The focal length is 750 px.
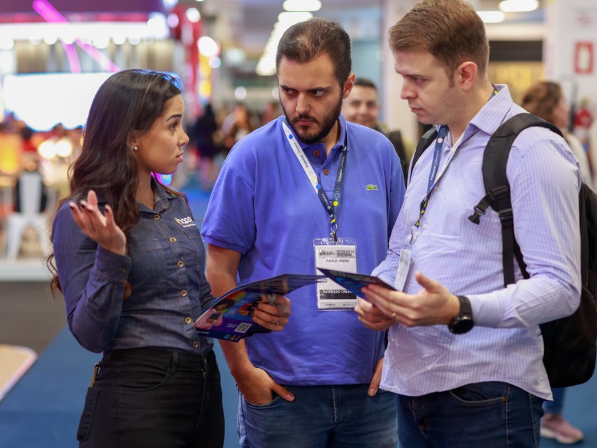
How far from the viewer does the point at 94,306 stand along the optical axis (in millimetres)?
1723

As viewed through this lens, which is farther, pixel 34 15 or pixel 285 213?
pixel 34 15

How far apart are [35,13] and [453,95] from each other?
11.7 meters

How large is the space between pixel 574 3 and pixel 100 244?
32.8 ft

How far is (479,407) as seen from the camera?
1.58 metres

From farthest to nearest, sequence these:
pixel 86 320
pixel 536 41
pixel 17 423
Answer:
pixel 536 41 → pixel 17 423 → pixel 86 320

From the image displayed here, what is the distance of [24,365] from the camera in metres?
5.38

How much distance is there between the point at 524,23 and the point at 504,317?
18429mm

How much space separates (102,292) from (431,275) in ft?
2.44

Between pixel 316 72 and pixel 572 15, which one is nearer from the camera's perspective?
pixel 316 72

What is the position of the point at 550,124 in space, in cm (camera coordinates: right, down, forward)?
(52, -21, 155)

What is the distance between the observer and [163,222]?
1981mm

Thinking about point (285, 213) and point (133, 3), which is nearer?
point (285, 213)

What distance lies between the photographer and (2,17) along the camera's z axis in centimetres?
1215

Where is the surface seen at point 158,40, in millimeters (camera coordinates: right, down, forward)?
(-2876, -3772, 15391)

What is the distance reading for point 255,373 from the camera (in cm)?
197

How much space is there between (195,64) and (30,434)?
62.7 ft

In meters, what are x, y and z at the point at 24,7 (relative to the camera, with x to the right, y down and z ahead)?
(-4.30, -3.40, 11.75)

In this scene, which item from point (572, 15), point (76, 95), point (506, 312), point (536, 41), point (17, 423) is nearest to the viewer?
point (506, 312)

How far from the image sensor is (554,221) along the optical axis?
146cm

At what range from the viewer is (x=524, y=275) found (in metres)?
1.55

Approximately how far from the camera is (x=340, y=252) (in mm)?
1987

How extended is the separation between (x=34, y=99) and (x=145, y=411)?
14.9 m
